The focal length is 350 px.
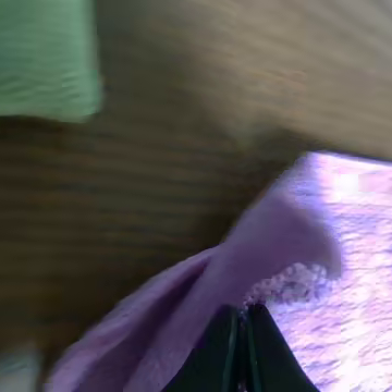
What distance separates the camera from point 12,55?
78 mm

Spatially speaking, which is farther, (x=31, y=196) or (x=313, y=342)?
(x=313, y=342)

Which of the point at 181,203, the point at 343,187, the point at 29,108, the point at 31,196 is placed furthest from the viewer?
the point at 343,187

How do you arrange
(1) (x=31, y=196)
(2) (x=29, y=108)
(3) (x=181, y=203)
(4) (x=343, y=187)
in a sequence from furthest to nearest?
(4) (x=343, y=187) > (3) (x=181, y=203) > (1) (x=31, y=196) > (2) (x=29, y=108)

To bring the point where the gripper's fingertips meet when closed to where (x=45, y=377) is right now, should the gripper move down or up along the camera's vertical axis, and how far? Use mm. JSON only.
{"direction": "down", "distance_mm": 17}

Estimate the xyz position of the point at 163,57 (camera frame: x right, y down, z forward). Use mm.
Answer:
(-10, -47, 122)

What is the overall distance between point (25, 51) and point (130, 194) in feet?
0.164

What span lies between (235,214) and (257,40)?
70mm

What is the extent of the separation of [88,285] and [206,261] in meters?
0.037

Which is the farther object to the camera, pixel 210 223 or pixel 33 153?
pixel 210 223

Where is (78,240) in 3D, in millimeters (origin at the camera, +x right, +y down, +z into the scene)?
(-34, 13, 109)

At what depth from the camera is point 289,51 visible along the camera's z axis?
0.146 metres

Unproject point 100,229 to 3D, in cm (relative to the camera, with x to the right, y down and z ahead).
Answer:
(-2.9, 1.0, 11.2)

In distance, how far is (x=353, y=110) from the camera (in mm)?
165

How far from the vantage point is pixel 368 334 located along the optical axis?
158 mm

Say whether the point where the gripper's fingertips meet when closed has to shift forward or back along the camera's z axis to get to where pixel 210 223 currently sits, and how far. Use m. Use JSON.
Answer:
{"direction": "forward", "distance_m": 0.035}

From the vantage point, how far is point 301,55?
0.150m

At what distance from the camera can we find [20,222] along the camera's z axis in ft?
0.337

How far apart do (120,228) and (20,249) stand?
28mm

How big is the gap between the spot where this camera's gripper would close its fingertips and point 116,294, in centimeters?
4.1

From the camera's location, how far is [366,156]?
16.9 cm

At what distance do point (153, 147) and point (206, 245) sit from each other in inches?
1.55

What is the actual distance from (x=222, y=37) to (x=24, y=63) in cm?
7.6

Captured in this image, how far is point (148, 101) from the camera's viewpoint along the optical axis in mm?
119

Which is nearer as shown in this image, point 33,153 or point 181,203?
point 33,153

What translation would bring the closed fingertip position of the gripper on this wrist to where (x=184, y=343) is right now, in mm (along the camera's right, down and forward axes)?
(-14, 10, 13)

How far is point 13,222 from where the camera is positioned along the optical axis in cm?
10.2
